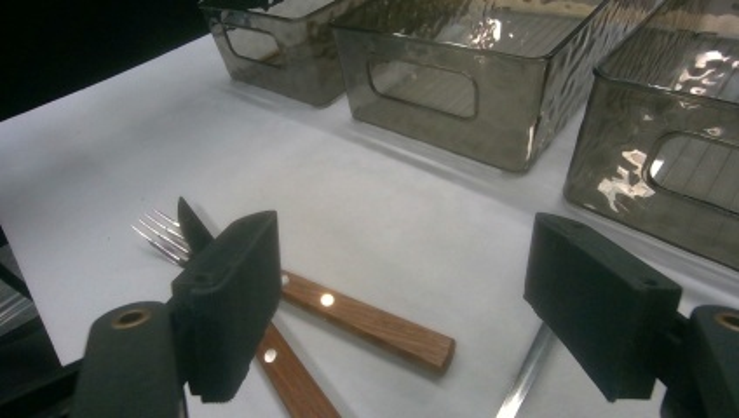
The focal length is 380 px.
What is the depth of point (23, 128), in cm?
39.6
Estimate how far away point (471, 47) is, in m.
0.200
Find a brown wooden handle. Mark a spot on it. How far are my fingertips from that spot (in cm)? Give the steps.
Where the fingertips would meet: pixel (398, 231), depth ≈ 11.2 cm
Brown wooden handle: pixel (370, 321), depth ≈ 17.2 cm
Forward = object depth − fingertip depth = 17.2 − 11.2 = 6.0 cm
Right of the fingertips ≈ -0.8 cm
Down from the fingertips ≈ 4.4 cm
Straight-line distance = √(forward² + right² + down²) = √(6.0² + (-0.8)² + 4.4²) = 7.5 cm
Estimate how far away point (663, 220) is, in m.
0.179
